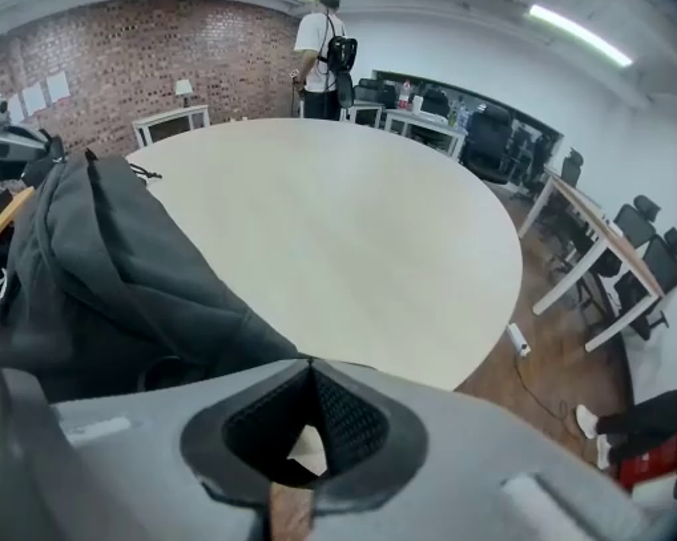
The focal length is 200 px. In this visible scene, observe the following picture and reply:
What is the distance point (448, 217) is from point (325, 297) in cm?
21.7

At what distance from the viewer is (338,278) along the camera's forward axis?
0.166m

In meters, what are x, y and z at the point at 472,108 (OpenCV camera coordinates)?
(2.474, -2.794, 2.647)

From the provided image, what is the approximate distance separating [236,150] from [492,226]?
20.27 inches

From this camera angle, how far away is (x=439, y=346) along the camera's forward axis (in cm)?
13.5

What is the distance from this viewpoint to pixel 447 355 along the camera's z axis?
13.0cm

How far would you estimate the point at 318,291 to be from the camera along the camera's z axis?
0.506ft

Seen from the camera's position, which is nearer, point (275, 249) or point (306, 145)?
point (275, 249)

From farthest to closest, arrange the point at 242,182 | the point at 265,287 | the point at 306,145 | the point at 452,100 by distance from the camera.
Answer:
the point at 452,100, the point at 306,145, the point at 242,182, the point at 265,287

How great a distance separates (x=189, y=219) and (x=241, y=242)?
0.294 ft

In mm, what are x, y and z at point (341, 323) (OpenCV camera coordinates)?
(2, 37, 139)

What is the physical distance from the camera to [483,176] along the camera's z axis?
5.985 ft

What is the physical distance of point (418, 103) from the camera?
1.565 meters

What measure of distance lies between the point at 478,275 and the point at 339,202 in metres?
0.179

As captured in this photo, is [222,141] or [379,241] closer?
[379,241]

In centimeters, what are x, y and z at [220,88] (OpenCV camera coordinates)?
(-167.7, -272.2, 200.3)

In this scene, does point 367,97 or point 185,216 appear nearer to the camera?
point 185,216

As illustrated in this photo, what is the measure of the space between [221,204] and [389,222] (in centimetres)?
21.1

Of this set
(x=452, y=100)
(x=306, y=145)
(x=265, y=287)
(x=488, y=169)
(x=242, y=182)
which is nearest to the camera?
(x=265, y=287)

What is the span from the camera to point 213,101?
205.8 cm

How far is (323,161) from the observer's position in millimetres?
351

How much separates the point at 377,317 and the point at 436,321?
0.158 ft

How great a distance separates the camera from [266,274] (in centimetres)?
15.9
